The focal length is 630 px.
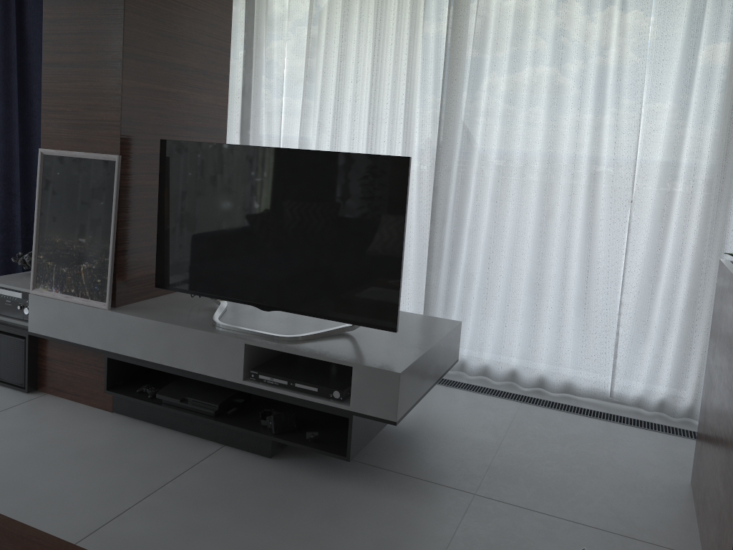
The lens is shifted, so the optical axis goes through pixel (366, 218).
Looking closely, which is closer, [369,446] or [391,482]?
[391,482]

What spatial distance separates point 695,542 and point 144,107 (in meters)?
2.86

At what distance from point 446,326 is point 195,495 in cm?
132

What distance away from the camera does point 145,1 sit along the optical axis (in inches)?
114

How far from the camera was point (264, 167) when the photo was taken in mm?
2722

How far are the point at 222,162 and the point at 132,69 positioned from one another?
0.60m

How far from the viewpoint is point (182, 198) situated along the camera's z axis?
2906 millimetres

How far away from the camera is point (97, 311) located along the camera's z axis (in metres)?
2.89

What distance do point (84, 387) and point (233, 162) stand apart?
4.36ft

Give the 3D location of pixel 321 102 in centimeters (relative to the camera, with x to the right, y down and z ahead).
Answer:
(-29, -75, 409)

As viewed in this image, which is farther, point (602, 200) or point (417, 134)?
point (417, 134)

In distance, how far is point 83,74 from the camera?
9.50 ft

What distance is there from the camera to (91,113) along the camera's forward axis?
2.89 meters

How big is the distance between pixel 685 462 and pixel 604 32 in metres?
2.15

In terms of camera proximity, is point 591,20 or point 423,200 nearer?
point 591,20

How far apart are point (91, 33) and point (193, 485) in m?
1.99

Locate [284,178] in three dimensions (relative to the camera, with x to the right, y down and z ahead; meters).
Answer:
(-0.35, -0.17, 2.69)

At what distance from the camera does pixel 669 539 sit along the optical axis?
7.41 feet

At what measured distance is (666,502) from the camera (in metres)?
2.51

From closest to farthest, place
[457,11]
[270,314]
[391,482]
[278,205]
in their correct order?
1. [391,482]
2. [278,205]
3. [270,314]
4. [457,11]

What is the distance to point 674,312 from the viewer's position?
3338 mm

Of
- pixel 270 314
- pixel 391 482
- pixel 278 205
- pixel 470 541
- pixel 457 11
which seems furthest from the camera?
pixel 457 11

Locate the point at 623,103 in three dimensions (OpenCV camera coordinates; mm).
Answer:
(1369, -613, 3372)
